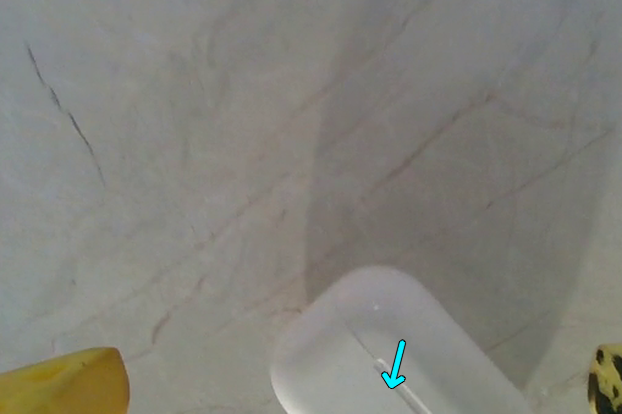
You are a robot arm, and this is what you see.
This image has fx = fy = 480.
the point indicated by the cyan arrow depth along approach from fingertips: 1.8 cm.
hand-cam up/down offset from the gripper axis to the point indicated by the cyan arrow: Down 2.3 cm.
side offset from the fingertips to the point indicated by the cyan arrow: Right 0.9 cm.
